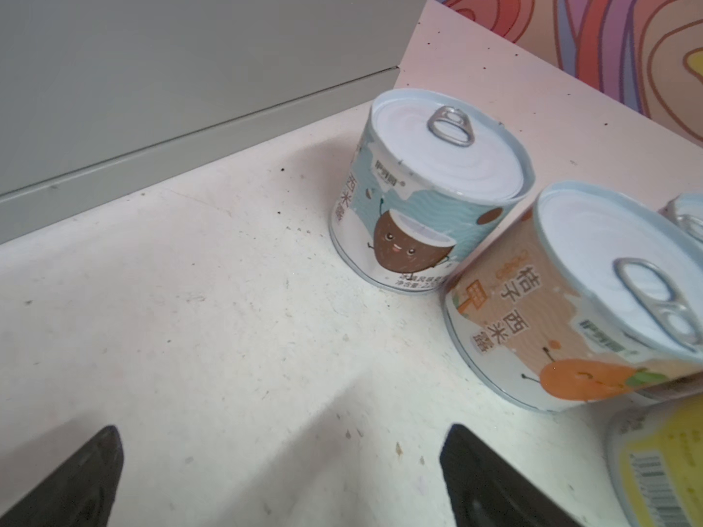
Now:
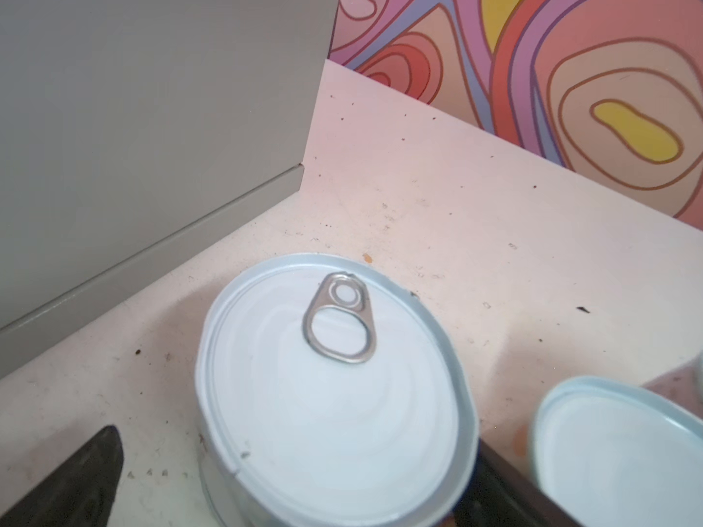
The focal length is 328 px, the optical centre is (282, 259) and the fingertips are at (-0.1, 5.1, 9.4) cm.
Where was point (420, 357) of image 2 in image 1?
[501, 153]
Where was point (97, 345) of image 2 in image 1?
[255, 161]
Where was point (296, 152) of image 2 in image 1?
[395, 55]
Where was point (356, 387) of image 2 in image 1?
[461, 155]
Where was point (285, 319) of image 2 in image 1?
[416, 120]
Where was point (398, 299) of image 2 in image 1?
[487, 128]
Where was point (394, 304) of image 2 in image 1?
[485, 130]
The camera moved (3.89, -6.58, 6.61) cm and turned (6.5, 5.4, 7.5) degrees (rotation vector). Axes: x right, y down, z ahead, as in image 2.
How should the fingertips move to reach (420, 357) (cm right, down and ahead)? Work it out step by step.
Match in image 1: (501, 153)
Lens distortion: small, but non-square pixels can throw off triangulation
Estimated depth: about 9.6 cm
Right of the camera: about 4.1 cm
Down from the camera: about 2.7 cm
From the fingertips = (right, down, depth) - fingertips = (4.1, 2.7, 9.6) - (-0.1, 5.1, 9.4) = (4.2, -2.4, 0.2) cm
Between the fingers? no
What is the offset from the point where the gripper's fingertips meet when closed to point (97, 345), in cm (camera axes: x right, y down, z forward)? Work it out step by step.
Match in image 1: (255, 161)
Lens distortion: small, but non-square pixels can throw off triangulation
Estimated depth: about 14.4 cm
Right of the camera: about -8.2 cm
Down from the camera: about 3.5 cm
From the fingertips = (right, down, depth) - fingertips = (-8.2, 3.5, 14.4) - (-0.1, 5.1, 9.4) = (-8.1, -1.6, 5.0) cm
Between the fingers? no
